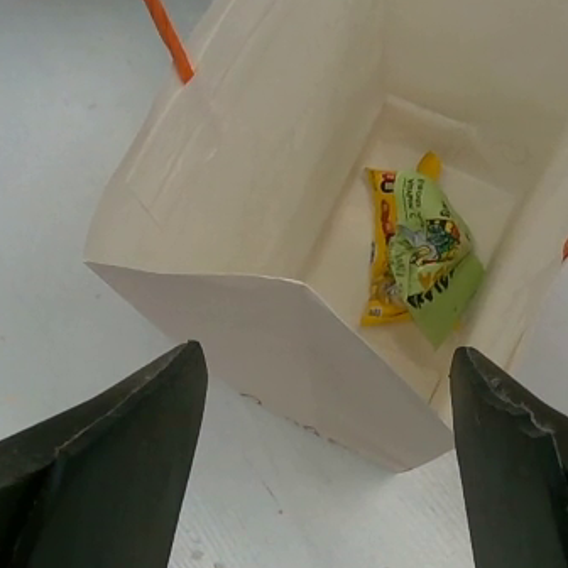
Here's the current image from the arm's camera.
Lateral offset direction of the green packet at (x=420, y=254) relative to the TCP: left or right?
Right.

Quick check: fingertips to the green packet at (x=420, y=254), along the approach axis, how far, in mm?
188 mm.

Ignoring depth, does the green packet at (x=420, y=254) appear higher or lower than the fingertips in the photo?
Higher.

